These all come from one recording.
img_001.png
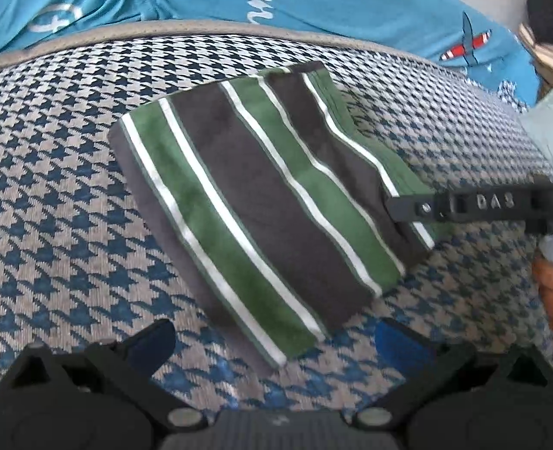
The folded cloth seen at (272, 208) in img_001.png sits 0.211 m from the camera.
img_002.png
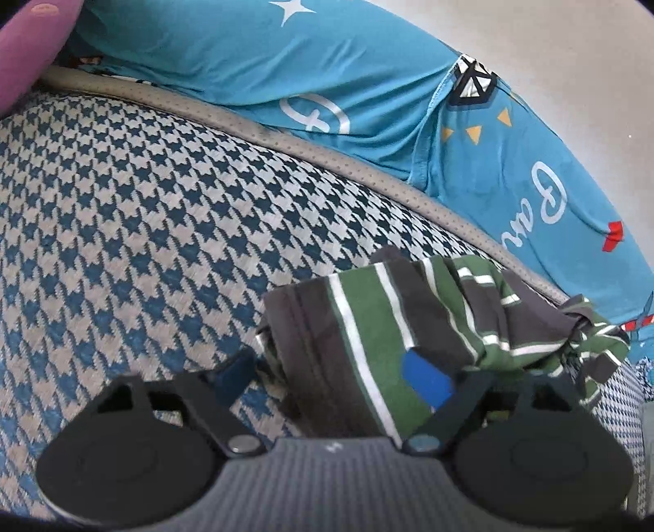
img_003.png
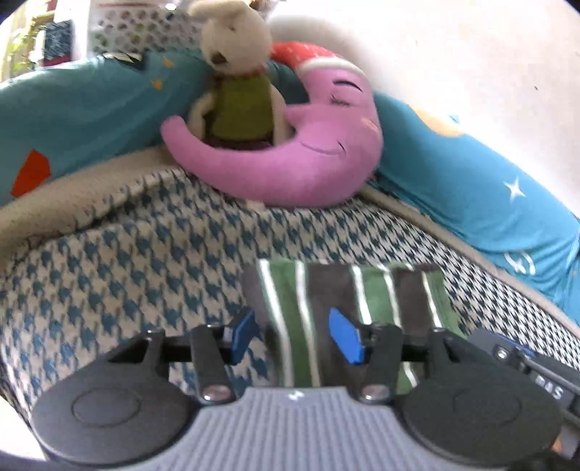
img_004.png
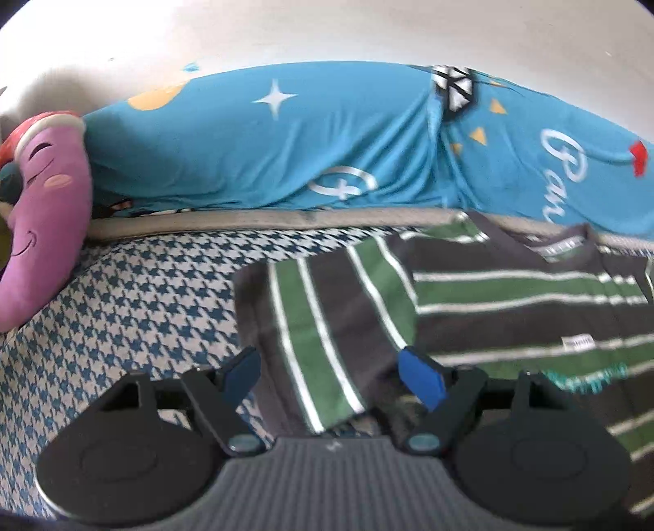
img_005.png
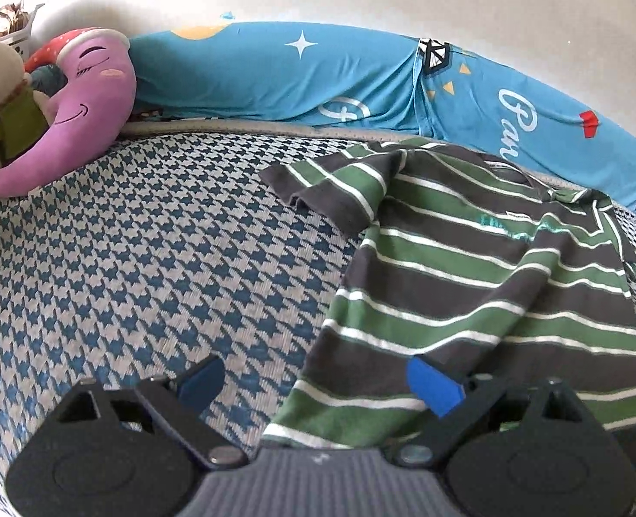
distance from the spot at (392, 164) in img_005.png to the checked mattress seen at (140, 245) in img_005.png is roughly 0.239 m
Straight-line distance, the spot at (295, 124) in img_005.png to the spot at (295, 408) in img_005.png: 0.406 m.
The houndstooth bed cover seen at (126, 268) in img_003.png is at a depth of 0.200 m.
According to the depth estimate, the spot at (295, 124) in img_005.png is 0.453 m from the camera.
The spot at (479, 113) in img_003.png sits 0.390 m from the camera.
